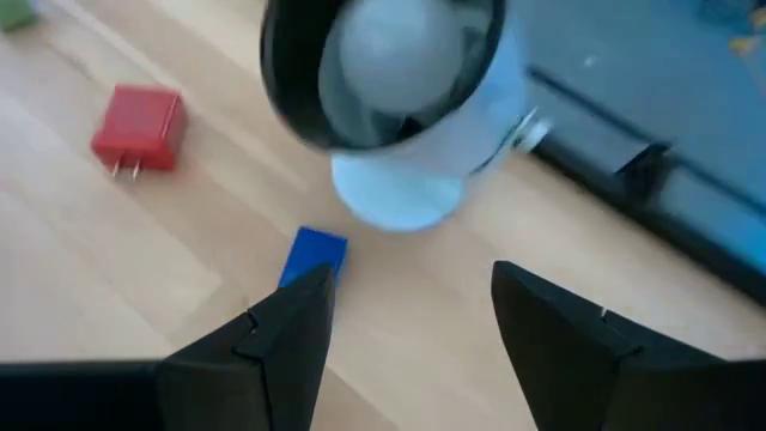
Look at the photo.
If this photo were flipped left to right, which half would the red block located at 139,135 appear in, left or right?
right
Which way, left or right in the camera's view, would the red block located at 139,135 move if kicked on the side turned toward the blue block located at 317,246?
left
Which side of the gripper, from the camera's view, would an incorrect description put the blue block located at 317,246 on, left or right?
right
